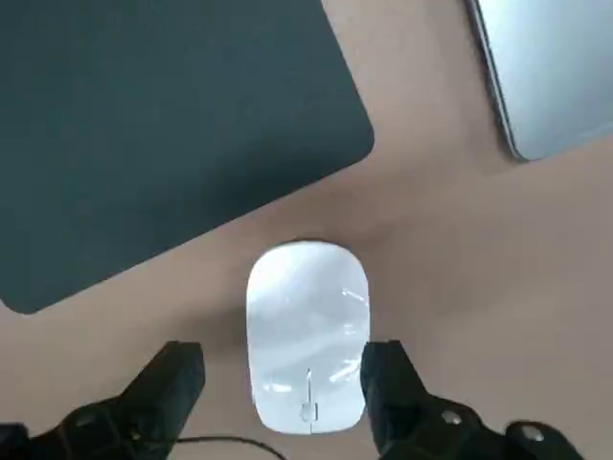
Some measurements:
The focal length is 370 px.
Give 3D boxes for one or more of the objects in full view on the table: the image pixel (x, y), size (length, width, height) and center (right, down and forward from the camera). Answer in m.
white computer mouse: [307, 308]; [0.101, 0.058, 0.018]; [0.001, 0.055, 0.187] m

